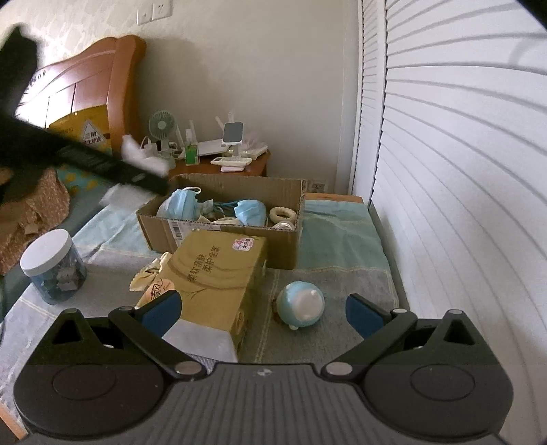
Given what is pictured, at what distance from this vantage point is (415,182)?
0.958 feet

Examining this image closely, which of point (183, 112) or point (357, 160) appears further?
point (183, 112)

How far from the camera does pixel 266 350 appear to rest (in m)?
0.227

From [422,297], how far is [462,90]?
218mm

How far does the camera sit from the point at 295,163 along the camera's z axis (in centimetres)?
103.2

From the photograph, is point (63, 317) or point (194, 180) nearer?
point (63, 317)

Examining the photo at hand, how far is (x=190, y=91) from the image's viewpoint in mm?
914

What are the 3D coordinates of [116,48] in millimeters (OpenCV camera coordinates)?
(-636, -733, 724)

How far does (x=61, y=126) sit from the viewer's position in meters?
0.620

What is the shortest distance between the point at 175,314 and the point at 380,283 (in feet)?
0.834

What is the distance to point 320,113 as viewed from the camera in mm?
909

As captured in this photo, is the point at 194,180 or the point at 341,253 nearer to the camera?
the point at 341,253

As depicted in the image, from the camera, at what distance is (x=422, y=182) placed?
27.2cm

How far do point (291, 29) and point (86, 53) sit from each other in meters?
0.916

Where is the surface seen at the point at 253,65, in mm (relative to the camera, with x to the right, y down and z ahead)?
(-69, -597, 844)

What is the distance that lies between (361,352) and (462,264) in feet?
0.580

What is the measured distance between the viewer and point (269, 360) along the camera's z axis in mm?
216

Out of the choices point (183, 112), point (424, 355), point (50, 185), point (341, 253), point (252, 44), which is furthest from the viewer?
point (183, 112)

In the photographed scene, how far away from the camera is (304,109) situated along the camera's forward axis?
2.991 ft

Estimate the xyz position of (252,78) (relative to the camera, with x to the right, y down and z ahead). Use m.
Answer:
(-0.076, -0.552, 0.872)

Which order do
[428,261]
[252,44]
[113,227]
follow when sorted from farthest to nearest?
[252,44] → [113,227] → [428,261]

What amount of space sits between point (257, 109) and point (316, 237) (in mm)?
733

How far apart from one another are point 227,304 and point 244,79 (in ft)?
3.004
